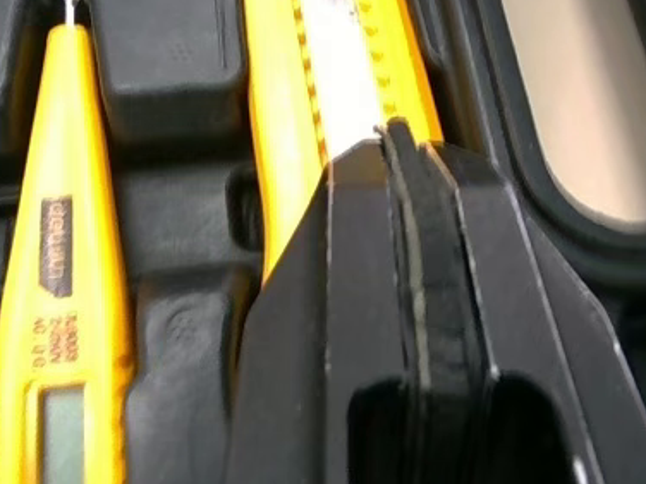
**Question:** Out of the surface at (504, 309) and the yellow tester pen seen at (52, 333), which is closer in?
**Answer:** surface at (504, 309)

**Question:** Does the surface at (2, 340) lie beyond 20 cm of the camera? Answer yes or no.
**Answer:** No.

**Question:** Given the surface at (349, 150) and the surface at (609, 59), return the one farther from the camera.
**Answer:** surface at (609, 59)

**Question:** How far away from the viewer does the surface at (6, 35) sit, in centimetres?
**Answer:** 10.5

